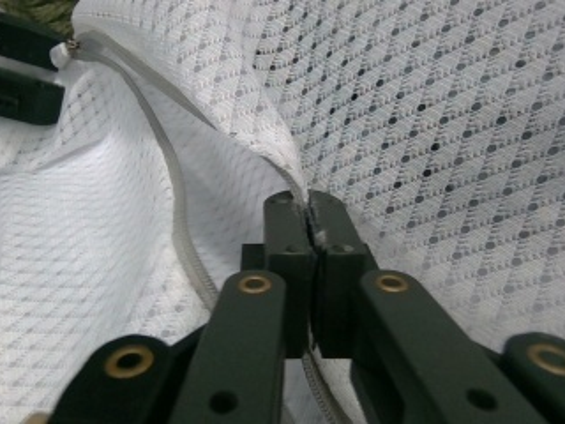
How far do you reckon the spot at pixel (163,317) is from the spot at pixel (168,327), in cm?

The distance is about 0.5 centimetres.

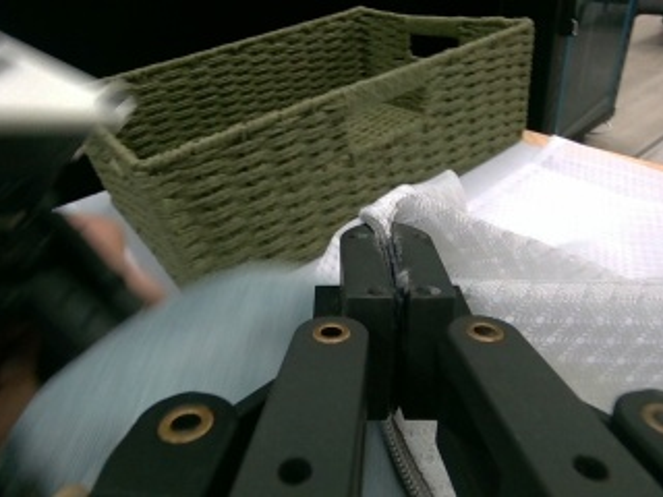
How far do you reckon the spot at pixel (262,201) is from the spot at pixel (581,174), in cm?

The distance is about 28.4 centimetres.

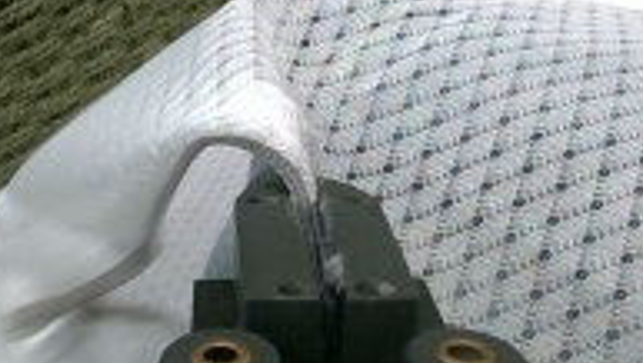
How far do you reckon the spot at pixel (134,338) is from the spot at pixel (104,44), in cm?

The distance is about 14.8 centimetres.

